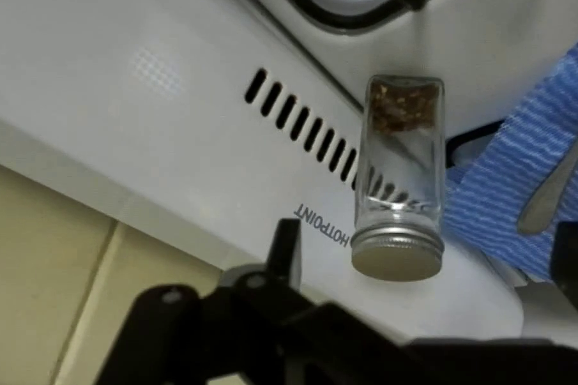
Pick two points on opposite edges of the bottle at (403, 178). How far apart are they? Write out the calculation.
Real size ≈ 4.1 cm
Edges: (357, 176), (444, 181)
Apparent size = √((444 − 357)² + (181 − 176)²) = 87 px
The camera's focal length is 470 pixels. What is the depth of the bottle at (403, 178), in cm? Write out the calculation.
Distance = focal length × real size / apparent size = 470 × 4.1 / 87 = 22.1 cm
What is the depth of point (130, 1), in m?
0.187
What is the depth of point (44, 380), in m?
0.224
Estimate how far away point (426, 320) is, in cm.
31.9
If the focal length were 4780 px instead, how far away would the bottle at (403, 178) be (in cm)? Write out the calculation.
Distance = focal length × real size / apparent size = 4780 × 4.1 / 87 = 225.3 cm
